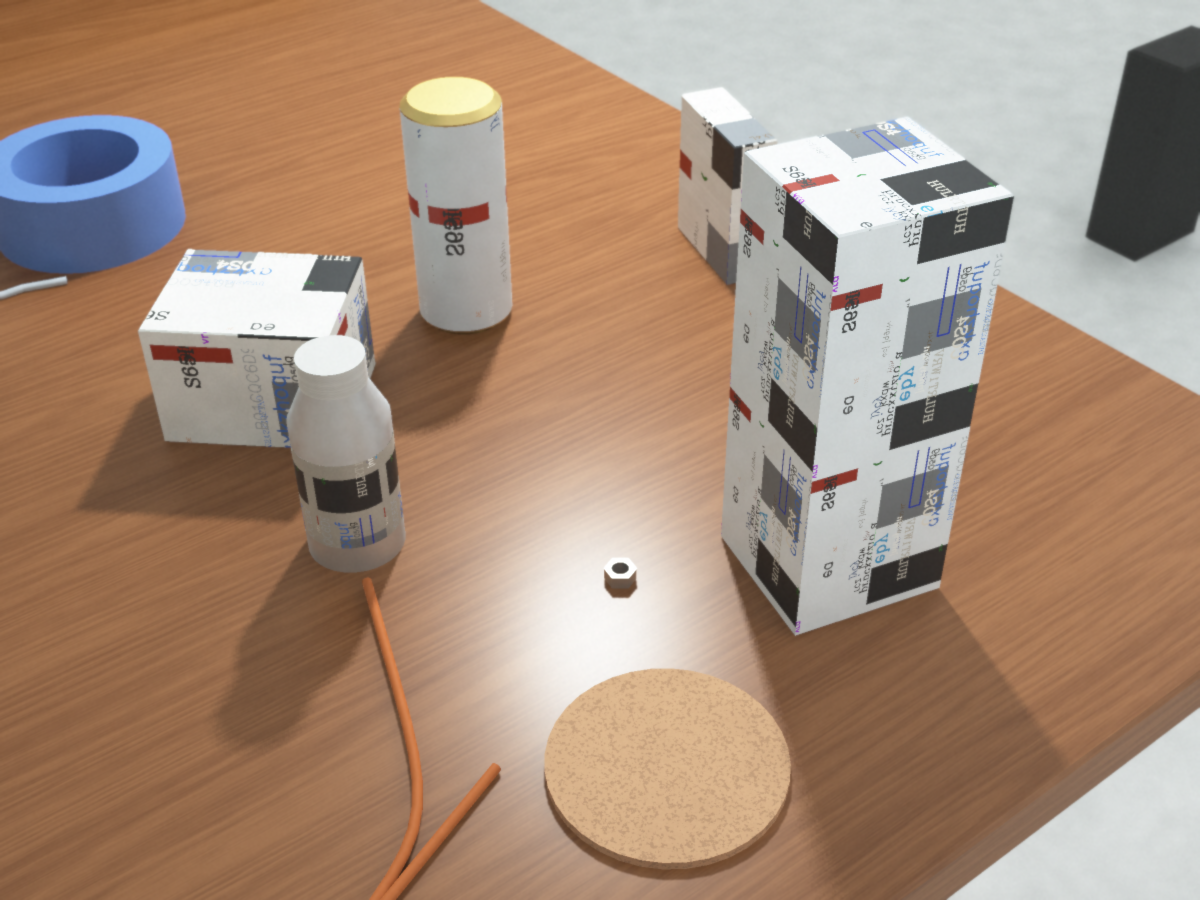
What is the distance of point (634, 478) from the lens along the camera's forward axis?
2.366 feet

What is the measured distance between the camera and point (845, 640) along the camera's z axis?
0.634 m

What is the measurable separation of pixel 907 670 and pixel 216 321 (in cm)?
36.5

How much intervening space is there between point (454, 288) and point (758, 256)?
0.266 meters

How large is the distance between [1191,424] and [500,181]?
38.2cm

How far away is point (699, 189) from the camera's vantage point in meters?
0.865

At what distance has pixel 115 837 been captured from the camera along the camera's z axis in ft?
1.822

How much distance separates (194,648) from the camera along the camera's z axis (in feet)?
2.075

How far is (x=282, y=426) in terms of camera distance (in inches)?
28.85

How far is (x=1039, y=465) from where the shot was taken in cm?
72.7

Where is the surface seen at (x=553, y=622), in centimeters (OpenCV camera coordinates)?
(-2.1, 7.6, 64.3)

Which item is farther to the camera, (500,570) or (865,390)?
(500,570)

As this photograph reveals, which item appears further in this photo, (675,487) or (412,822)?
(675,487)

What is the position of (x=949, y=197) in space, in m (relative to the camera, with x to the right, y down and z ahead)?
(0.128, -0.092, 0.532)

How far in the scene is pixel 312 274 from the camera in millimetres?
742

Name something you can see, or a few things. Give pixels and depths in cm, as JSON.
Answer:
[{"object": "can", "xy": [458, 203], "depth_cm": 76.5}, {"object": "box", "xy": [715, 174], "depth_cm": 83.8}]

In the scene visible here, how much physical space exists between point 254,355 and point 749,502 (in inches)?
9.91

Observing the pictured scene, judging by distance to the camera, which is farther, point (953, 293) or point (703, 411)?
point (703, 411)
